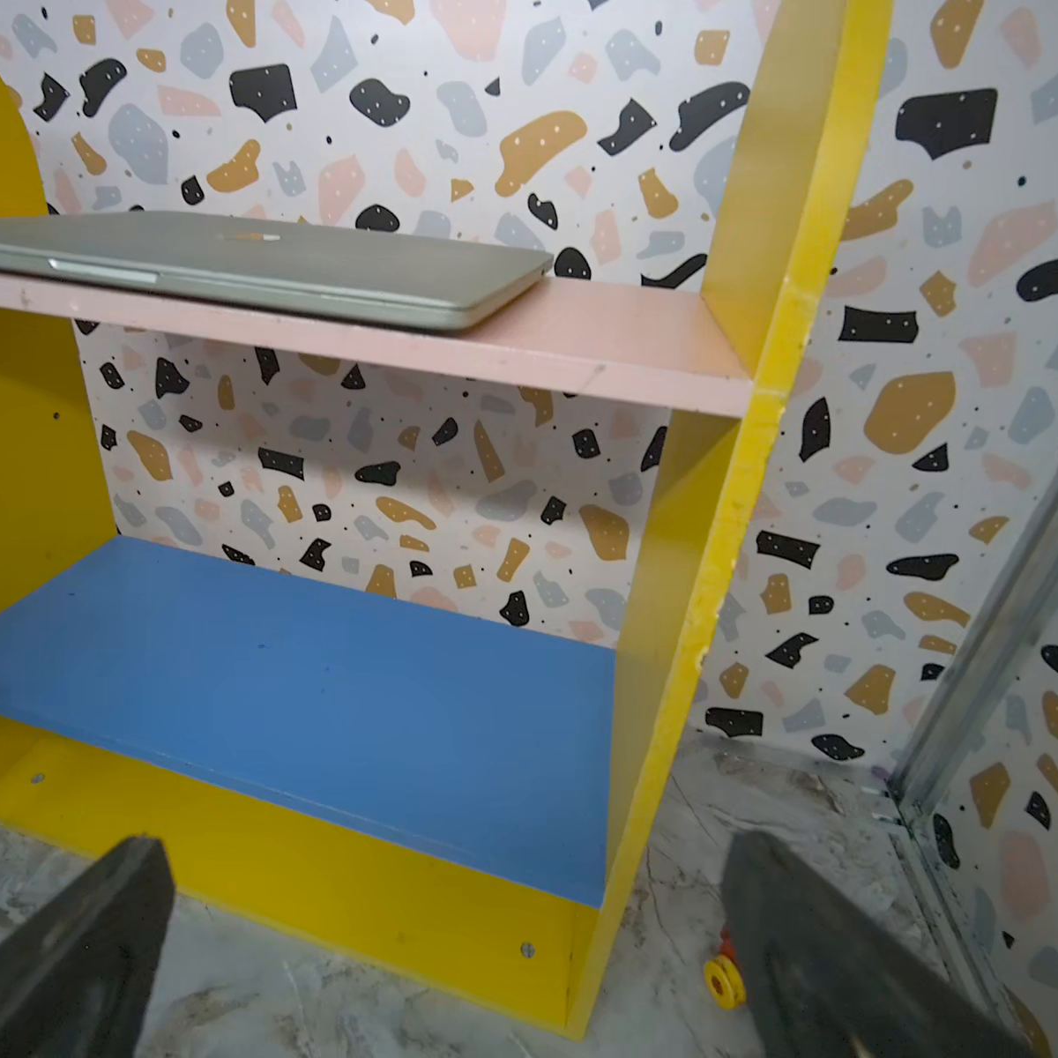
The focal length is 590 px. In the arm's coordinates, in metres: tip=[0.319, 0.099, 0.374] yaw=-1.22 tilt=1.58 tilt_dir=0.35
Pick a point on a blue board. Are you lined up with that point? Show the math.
Blue board: at (423, 725)
Spot straight below the gripper: below the picture
Offset right in the picture ≈ -0.010 m
Offset up in the picture ≈ 0.247 m
Picture right, in the arm's axes = (cos(yaw), sin(yaw)) = (cos(-1.22), sin(-1.22)) = (0.344, -0.939)
Picture up, in the arm's axes = (-sin(yaw), cos(yaw)) = (0.939, 0.344)
Move = offset right * picture right + offset up * picture up = -0.010 * (0.344, -0.939) + 0.247 * (0.939, 0.344) = (0.228, 0.094) m
New position = tip + move = (0.319, 0.099) + (0.228, 0.094) = (0.547, 0.193) m
Length of the move = sqrt(0.228^2 + 0.094^2) = 0.247 m
Lined up (within 0.02 m)? 0.247 >= 0.02, so no
